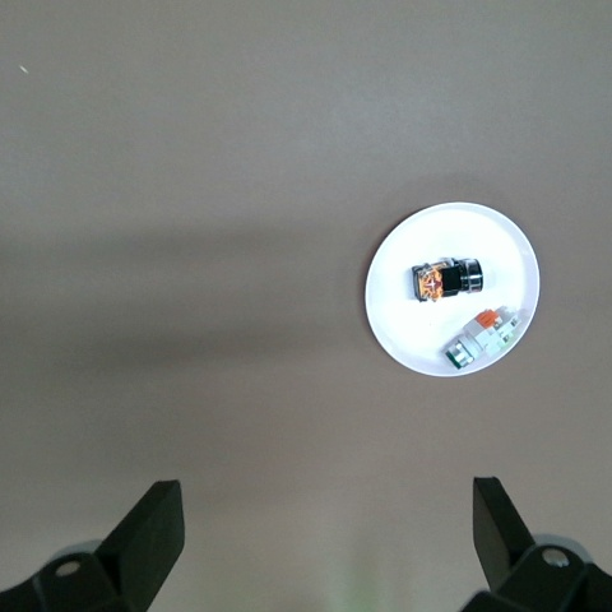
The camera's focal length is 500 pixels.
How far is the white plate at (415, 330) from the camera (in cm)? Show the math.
Real size ≈ 18.2 cm
Edge pixels: (451, 203), (451, 375)
Size in pixels = 375 − 203 = 172 px
Distance from the camera = focal length × real size / size in pixels = 500 × 18.2 / 172 = 52.9 cm
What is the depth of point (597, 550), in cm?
64.8
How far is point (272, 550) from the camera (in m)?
0.590
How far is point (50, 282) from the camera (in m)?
0.478
